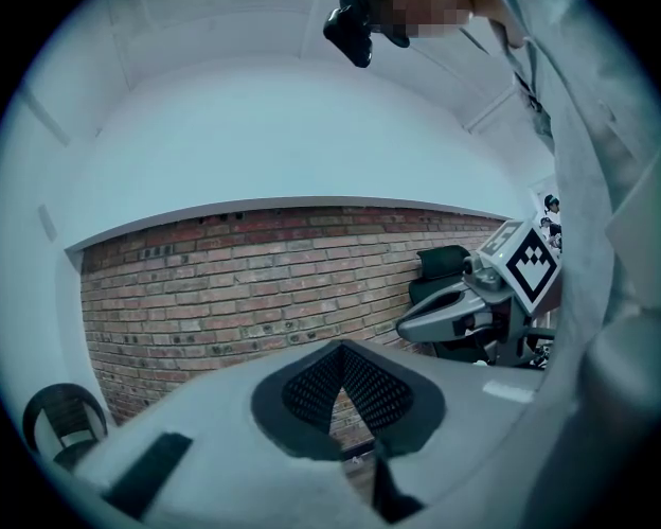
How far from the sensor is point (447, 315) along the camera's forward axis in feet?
0.457

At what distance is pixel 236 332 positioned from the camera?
0.603 metres

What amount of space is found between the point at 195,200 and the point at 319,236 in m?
0.559

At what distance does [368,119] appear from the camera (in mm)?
756

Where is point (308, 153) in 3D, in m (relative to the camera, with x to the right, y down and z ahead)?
(-0.102, -0.509, 0.641)

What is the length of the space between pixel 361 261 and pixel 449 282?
49.1cm

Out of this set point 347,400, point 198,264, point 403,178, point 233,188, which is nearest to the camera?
point 233,188

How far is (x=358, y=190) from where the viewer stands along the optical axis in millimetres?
682

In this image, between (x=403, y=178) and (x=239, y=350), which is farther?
(x=403, y=178)

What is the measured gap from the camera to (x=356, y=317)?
743mm

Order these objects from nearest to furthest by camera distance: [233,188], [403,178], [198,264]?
[233,188], [198,264], [403,178]

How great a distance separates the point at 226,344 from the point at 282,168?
0.791 metres

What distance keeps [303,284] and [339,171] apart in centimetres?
54.3

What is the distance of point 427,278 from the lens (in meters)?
0.724

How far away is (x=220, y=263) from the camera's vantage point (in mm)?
631

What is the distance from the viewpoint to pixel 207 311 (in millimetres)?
583

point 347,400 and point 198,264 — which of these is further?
point 347,400

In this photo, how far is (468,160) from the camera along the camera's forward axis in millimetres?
1027

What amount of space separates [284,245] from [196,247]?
0.415 meters

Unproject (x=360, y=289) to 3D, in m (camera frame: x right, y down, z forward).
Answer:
(0.148, 0.126, 0.771)

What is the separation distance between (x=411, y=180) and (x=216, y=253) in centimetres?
106.7

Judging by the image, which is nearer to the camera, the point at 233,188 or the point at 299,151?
the point at 233,188

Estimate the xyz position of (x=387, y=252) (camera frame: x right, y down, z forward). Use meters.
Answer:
(0.311, -0.064, 0.844)
